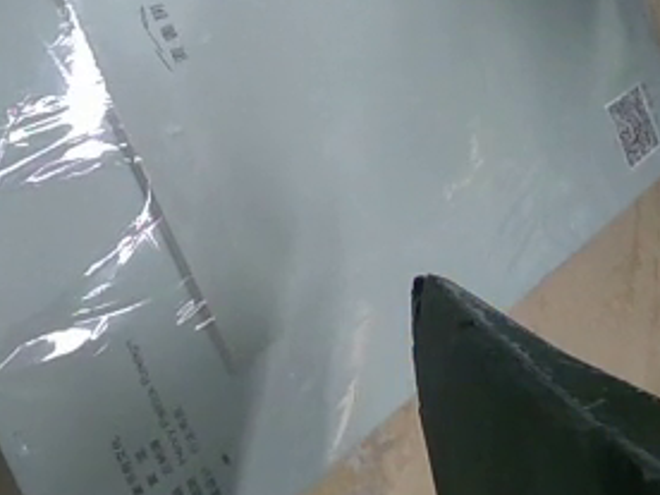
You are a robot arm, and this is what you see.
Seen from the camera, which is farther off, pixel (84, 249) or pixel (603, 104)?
Pixel (603, 104).
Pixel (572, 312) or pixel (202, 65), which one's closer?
Pixel (202, 65).
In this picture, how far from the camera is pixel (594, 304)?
27.2 cm.
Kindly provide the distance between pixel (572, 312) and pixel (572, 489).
17.9 cm.
